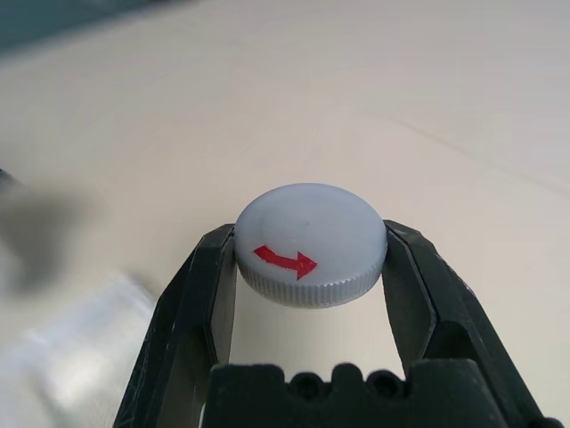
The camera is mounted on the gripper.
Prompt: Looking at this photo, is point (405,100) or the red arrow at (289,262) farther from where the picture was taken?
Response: point (405,100)

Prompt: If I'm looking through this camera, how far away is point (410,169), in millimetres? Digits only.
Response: 402

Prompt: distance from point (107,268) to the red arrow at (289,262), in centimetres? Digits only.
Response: 27.3

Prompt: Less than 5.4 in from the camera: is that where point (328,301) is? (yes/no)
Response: yes

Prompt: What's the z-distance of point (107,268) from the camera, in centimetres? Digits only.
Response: 32.6

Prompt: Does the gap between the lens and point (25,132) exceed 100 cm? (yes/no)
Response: no

